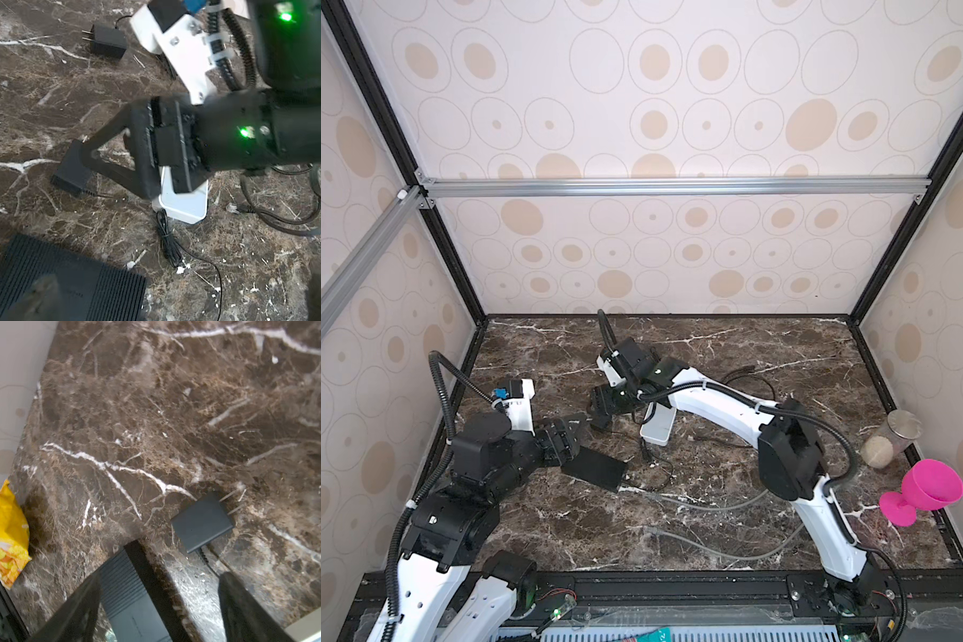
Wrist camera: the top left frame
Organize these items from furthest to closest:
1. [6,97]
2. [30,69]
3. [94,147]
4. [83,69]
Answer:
[83,69]
[30,69]
[6,97]
[94,147]

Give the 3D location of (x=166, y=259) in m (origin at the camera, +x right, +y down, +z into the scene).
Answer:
(0.009, 0.107, 0.396)

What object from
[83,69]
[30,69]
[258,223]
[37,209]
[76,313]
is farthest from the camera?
[258,223]

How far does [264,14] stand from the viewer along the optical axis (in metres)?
0.162

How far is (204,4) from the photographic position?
215mm

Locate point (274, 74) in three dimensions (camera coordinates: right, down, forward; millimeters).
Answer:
(69, -49, 181)

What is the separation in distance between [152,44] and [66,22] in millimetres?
281

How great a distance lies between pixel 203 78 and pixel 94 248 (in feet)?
0.723

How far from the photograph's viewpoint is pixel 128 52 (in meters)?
0.494

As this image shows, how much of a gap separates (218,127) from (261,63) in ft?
0.172

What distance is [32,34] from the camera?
428 mm

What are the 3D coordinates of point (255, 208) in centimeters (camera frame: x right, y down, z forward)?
(14.6, 6.5, 48.0)

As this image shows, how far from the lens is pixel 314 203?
0.553m

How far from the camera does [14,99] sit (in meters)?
0.385

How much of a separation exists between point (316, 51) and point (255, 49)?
39mm

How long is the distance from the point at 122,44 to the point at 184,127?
0.292 metres

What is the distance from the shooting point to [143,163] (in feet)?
0.732

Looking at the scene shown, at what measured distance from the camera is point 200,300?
39.6 cm

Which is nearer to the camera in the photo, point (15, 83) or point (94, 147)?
point (94, 147)

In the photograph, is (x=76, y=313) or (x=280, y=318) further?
(x=280, y=318)

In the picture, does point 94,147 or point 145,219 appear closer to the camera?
point 94,147

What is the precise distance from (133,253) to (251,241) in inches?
7.07

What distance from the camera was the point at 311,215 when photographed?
0.532 meters
